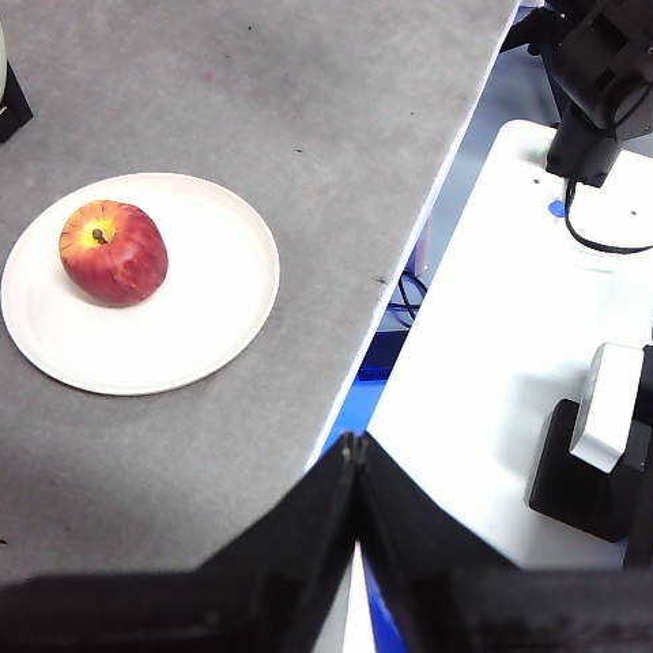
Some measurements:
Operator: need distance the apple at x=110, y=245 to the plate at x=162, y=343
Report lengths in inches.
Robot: approx. 3.1 in
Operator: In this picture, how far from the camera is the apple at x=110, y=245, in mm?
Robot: approx. 443 mm
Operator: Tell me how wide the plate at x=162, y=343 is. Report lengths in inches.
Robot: approx. 7.8 in
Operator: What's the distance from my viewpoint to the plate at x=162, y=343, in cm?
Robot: approx. 46.2 cm
